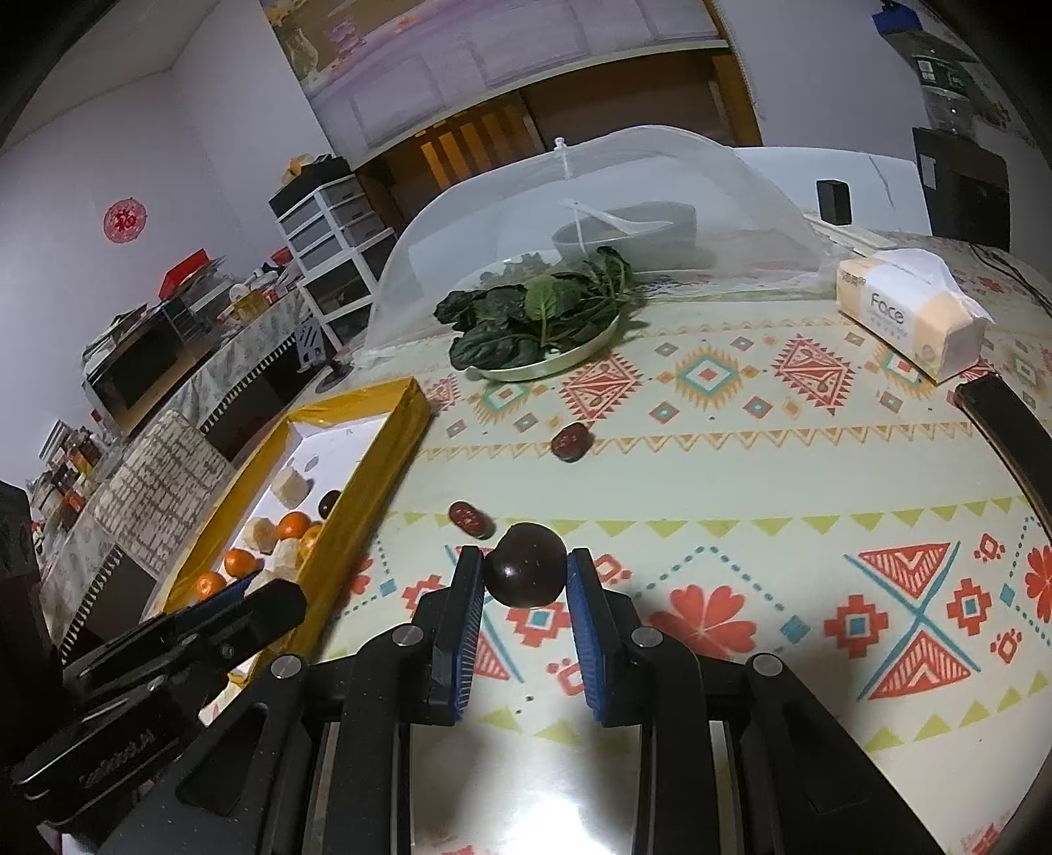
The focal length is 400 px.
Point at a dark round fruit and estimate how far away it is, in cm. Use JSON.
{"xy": [524, 574], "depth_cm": 11.6}
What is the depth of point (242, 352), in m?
1.252
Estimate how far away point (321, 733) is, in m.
0.059
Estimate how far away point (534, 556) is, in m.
0.118
